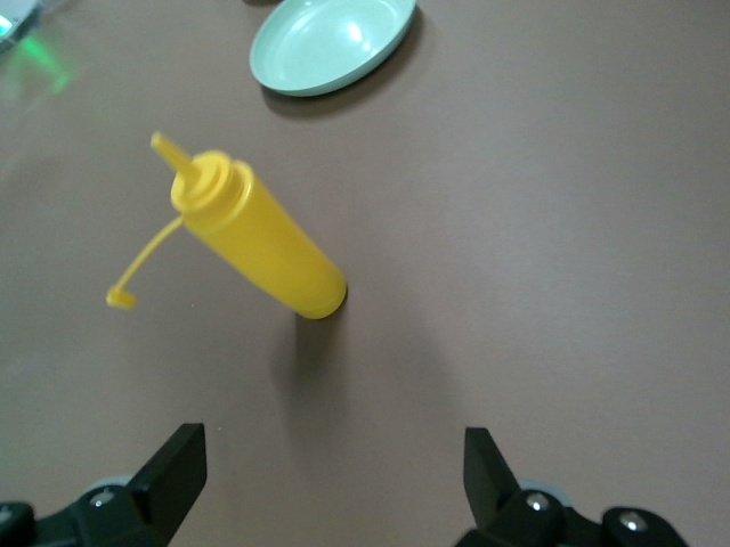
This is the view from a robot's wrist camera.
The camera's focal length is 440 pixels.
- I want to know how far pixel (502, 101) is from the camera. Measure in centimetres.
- 37.1cm
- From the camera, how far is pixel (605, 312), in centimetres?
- 26.6cm
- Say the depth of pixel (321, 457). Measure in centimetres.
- 28.7cm
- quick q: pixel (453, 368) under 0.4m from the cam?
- Yep
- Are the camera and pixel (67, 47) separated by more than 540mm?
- Yep
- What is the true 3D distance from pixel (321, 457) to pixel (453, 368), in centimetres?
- 10.4cm
